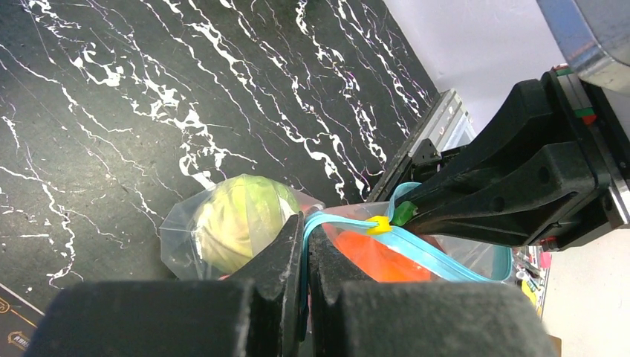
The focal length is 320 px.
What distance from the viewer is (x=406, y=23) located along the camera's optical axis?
2.150 feet

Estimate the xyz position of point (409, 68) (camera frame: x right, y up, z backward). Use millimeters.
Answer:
(202, 227, -645)

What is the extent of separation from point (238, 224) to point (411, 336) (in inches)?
9.84

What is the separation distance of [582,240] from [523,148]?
0.06m

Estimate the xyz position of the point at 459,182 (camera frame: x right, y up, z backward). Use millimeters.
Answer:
(93, -1, -199)

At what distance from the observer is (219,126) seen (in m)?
0.37

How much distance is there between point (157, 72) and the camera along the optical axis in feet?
1.11

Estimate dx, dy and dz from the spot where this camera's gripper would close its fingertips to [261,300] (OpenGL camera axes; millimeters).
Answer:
(-4, 3, 107)

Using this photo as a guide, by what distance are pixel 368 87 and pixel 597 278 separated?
2.17 meters

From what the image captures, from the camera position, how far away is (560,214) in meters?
0.15

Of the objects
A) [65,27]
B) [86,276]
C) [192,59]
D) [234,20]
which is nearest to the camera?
[86,276]

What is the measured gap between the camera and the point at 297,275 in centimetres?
8.0

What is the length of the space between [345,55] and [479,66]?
32.0 cm

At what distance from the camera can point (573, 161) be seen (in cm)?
13.0

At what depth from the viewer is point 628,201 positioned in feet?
0.40

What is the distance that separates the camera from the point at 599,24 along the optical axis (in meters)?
0.10

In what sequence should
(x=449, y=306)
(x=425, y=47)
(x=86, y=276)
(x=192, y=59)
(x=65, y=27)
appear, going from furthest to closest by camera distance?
1. (x=425, y=47)
2. (x=192, y=59)
3. (x=65, y=27)
4. (x=86, y=276)
5. (x=449, y=306)

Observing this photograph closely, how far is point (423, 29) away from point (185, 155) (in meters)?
0.57

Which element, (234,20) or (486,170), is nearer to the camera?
(486,170)

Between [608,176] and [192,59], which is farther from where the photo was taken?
[192,59]

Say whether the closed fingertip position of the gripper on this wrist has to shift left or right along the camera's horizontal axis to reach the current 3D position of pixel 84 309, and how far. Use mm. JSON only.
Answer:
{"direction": "left", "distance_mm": 21}

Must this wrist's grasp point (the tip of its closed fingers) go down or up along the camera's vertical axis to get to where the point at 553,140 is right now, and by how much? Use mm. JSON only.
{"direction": "up", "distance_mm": 38}

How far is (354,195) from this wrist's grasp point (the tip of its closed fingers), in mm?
340

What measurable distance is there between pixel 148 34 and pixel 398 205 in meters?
0.32

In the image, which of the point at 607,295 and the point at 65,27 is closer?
the point at 65,27

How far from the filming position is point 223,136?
0.37m

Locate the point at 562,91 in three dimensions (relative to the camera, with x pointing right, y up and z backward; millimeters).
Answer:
(113, 40, -142)
